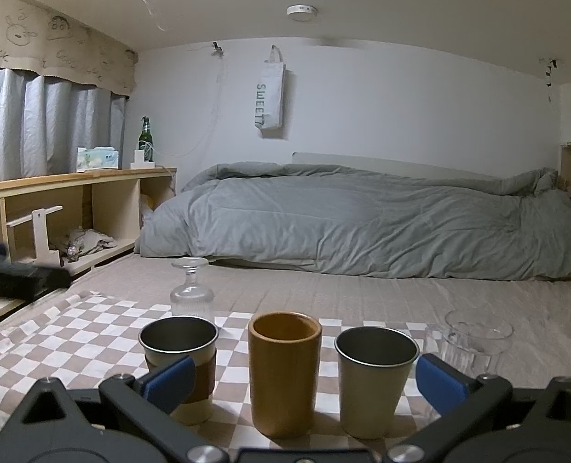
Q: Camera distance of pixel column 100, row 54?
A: 1.25 m
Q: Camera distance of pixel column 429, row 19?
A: 1.10 m
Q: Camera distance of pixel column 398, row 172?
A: 1.48 m
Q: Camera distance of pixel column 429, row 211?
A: 1.28 m
